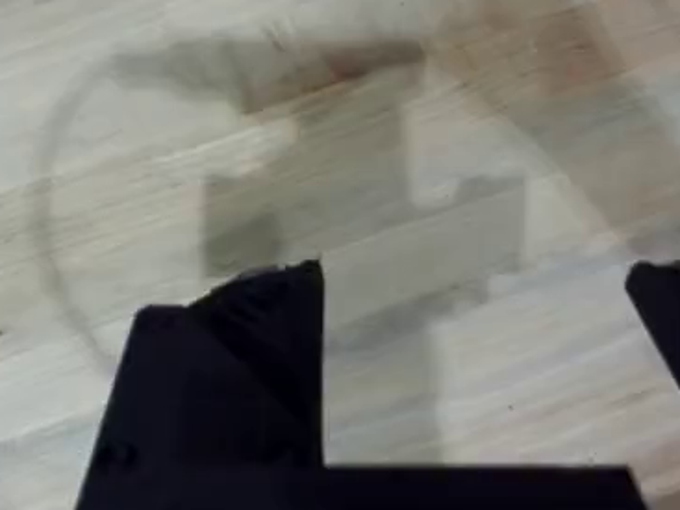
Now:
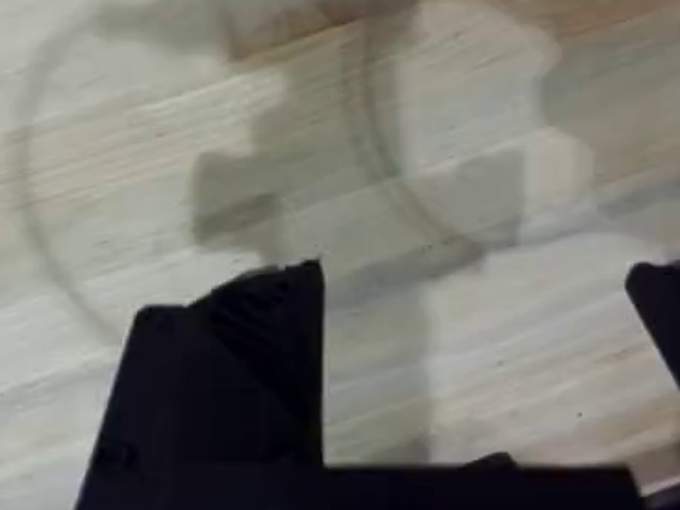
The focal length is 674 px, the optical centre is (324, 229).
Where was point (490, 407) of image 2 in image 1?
[500, 452]
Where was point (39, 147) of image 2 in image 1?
[60, 197]
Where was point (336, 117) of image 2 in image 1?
[345, 167]
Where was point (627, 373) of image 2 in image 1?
[641, 417]
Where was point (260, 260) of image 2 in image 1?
hidden
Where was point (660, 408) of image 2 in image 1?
[673, 453]
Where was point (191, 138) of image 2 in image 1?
[206, 187]
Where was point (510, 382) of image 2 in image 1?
[520, 427]
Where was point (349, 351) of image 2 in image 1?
[359, 395]
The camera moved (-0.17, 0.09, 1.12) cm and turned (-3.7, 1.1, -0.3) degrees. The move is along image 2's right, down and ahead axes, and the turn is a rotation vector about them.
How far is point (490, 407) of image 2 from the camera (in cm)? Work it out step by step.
Match in image 1: (500, 452)
Lens distortion: small
Without the rotation = (500, 452) rotated by (3.7, -1.1, 0.3) degrees = (482, 405)
Disparity in x = 482 - 490 = -8 px, too small to triangulate
Estimated depth ~ 43.8 cm
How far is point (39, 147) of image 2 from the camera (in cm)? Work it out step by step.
Match in image 1: (60, 197)
Lens distortion: small
Without the rotation = (60, 197) rotated by (3.7, -1.1, 0.3) degrees = (44, 151)
Disparity in x = 44 - 39 = 5 px, too small to triangulate
Estimated depth ~ 37.2 cm
